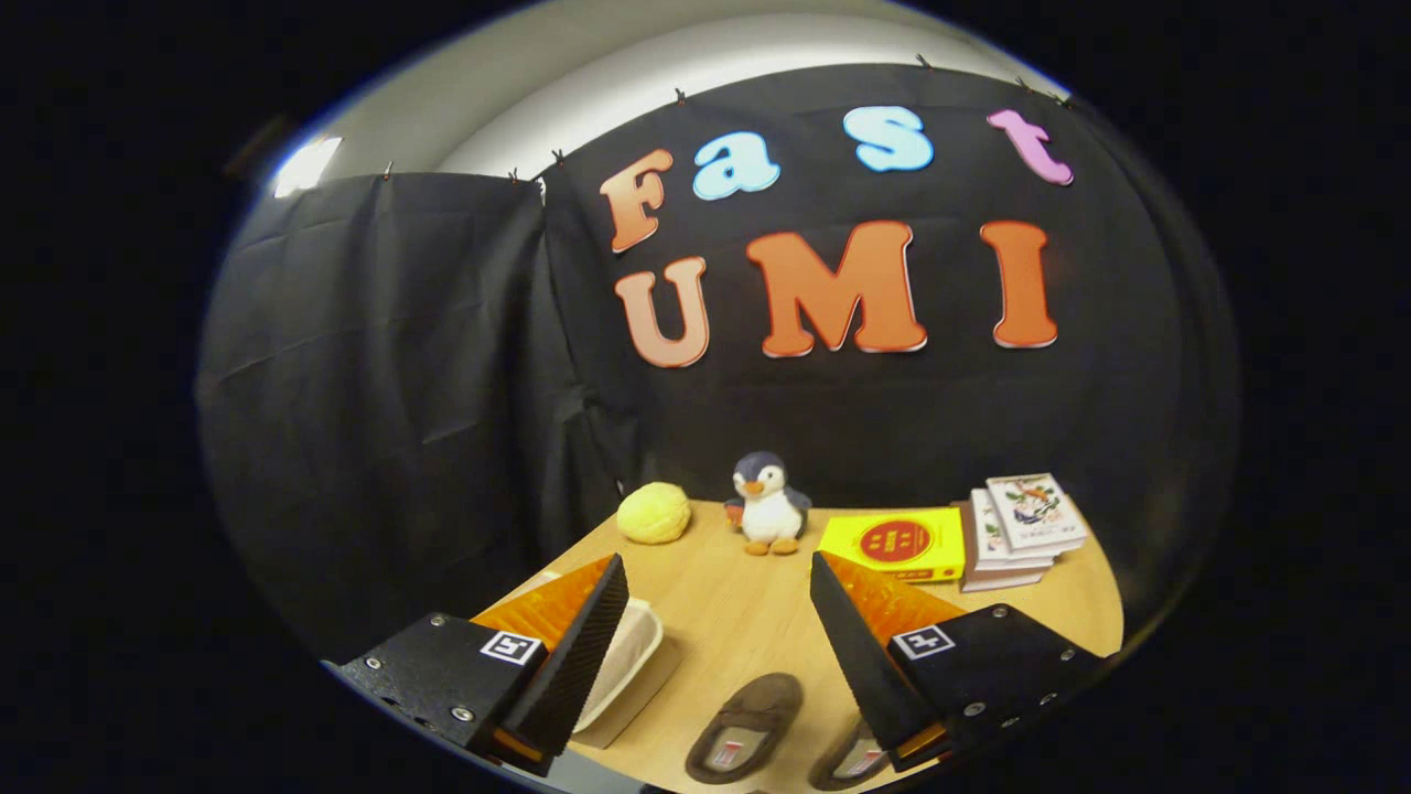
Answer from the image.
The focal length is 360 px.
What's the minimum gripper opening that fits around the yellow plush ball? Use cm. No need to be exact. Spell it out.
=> Seventeen centimetres.
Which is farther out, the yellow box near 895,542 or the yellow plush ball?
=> The yellow plush ball.
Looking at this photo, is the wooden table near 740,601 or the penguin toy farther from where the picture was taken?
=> The penguin toy.
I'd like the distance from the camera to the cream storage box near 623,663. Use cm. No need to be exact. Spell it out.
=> Thirty centimetres.
